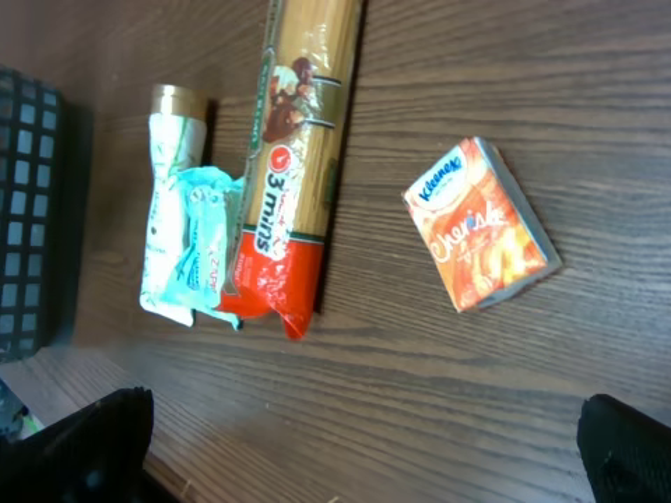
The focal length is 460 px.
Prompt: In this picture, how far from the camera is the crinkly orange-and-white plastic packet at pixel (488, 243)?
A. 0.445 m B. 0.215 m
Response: B. 0.215 m

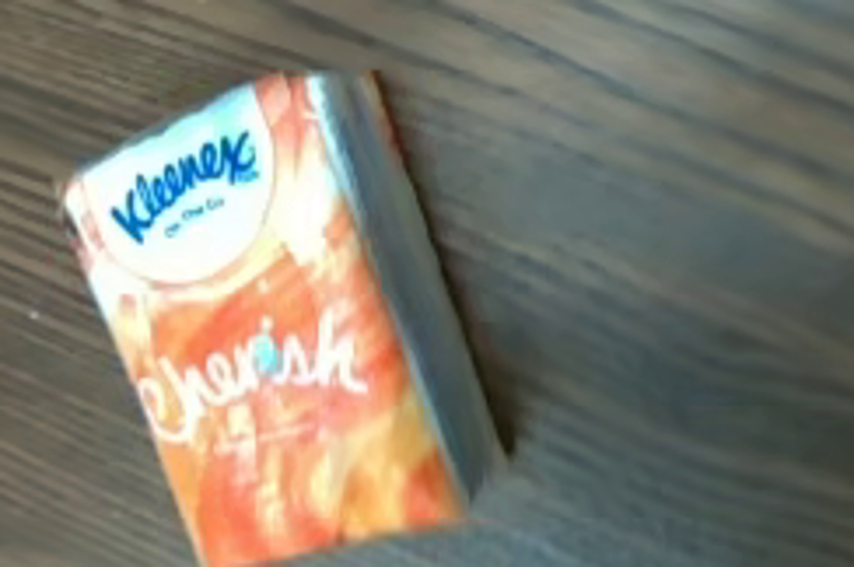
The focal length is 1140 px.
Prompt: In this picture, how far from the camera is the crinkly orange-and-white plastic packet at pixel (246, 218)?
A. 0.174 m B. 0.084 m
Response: A. 0.174 m

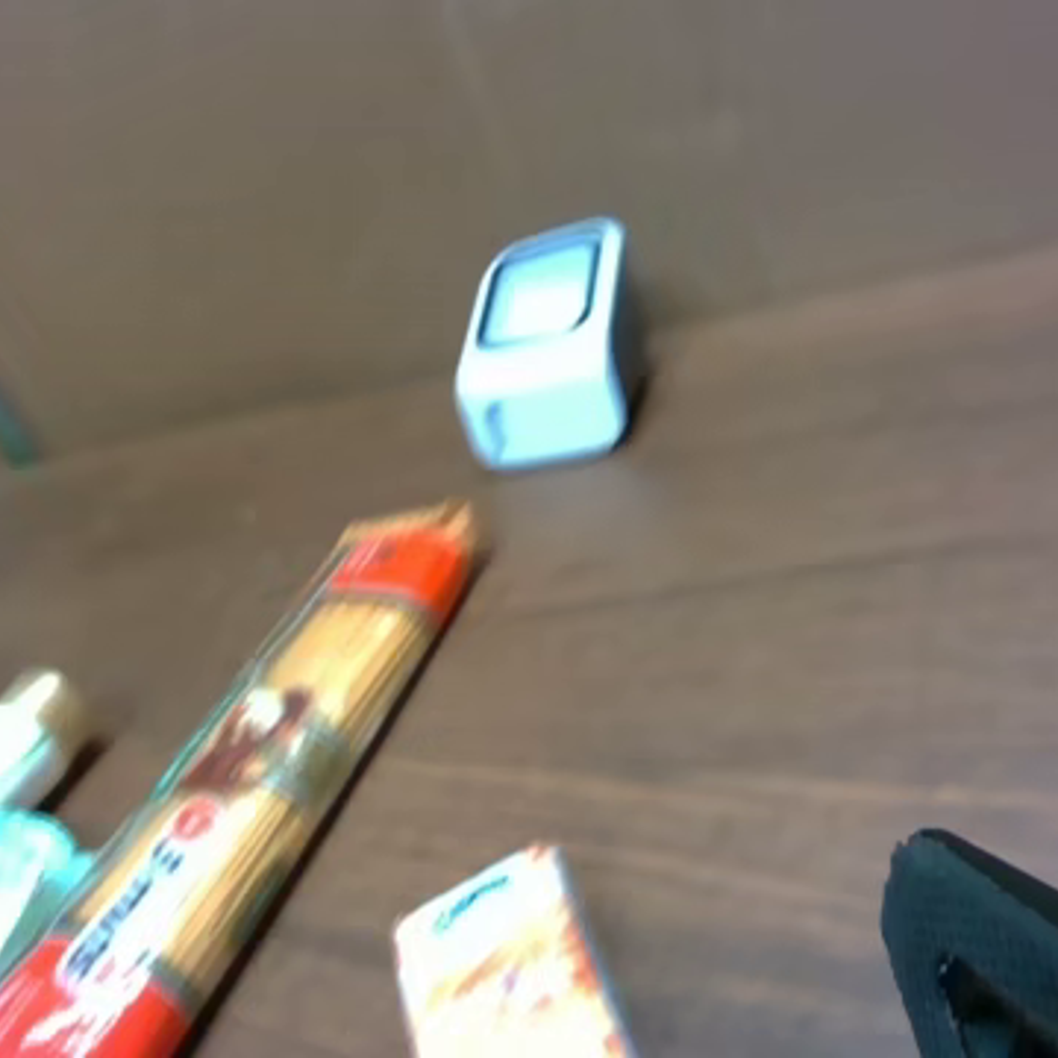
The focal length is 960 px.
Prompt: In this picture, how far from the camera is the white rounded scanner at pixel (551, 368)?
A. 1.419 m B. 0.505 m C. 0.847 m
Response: B. 0.505 m

